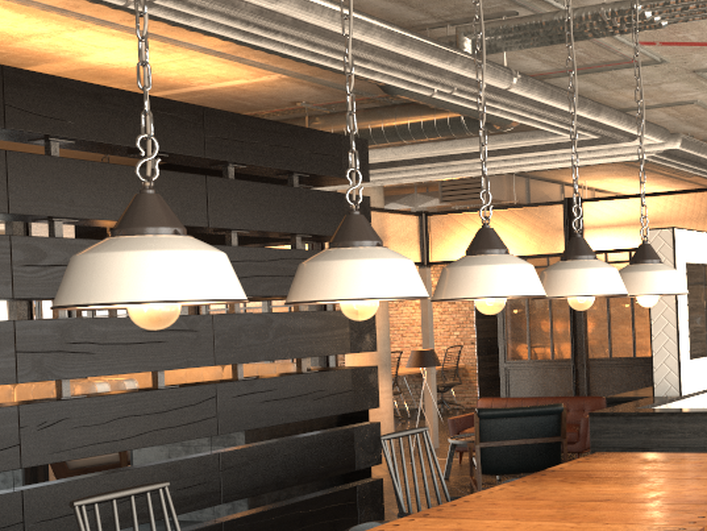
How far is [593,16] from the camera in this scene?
5.08 meters

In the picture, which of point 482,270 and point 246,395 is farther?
point 246,395

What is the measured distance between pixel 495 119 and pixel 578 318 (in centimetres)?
513

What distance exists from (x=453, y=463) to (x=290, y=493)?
4.64m

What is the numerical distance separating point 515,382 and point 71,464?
827cm

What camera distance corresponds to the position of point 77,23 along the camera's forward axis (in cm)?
625

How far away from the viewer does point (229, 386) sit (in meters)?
6.59

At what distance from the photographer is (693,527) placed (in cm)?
334

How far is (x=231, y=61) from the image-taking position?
7059mm

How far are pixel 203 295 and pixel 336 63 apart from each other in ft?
11.0

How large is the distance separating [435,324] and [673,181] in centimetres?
610

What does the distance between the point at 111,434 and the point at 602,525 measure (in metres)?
3.09

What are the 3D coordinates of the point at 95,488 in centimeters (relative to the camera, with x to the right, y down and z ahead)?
(-120, 109, 582)

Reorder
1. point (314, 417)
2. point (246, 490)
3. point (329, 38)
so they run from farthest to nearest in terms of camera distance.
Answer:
point (314, 417) → point (246, 490) → point (329, 38)

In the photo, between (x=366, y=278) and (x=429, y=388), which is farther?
(x=429, y=388)

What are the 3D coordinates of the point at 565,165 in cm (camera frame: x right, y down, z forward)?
(174, -84, 905)

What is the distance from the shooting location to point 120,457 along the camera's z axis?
6.03 meters

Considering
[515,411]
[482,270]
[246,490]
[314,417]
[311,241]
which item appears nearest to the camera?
[482,270]

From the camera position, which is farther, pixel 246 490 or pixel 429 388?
pixel 429 388

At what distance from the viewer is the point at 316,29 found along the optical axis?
4.84 metres

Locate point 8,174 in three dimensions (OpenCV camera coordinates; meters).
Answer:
(-1.49, -0.40, 5.59)

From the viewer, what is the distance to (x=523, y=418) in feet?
28.0

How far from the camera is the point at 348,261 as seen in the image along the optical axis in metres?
2.77
